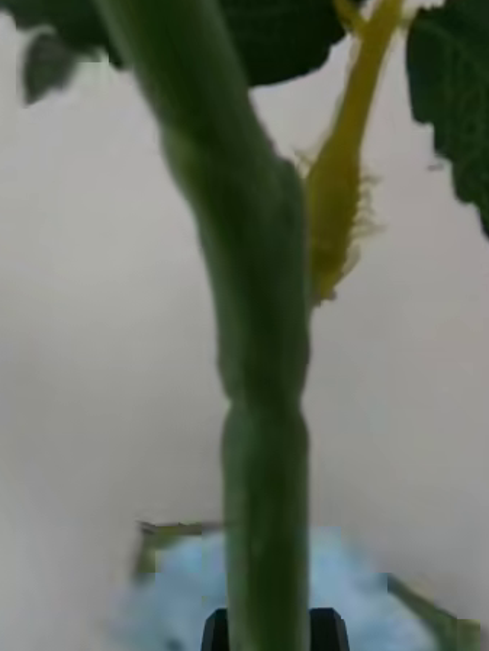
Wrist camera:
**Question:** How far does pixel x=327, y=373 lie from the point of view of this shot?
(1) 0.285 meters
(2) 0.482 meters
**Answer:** 1

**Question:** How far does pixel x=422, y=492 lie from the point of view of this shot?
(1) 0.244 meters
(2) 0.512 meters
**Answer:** 1

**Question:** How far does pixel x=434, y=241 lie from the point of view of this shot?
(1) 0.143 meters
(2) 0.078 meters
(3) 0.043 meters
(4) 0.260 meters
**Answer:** 4

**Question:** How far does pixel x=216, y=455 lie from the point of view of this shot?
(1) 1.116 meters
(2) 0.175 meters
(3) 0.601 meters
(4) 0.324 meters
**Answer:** 4

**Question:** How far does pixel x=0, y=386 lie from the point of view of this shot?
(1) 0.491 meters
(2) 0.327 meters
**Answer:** 1

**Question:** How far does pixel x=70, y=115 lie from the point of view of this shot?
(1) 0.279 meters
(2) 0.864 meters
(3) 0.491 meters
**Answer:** 3

